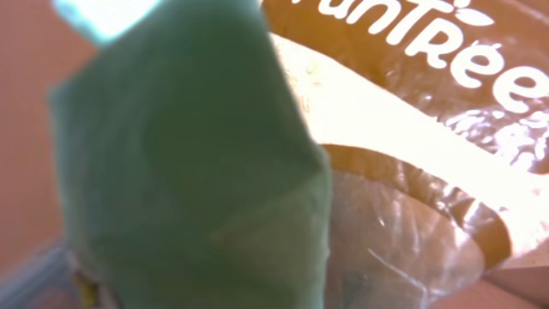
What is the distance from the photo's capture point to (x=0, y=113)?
311mm
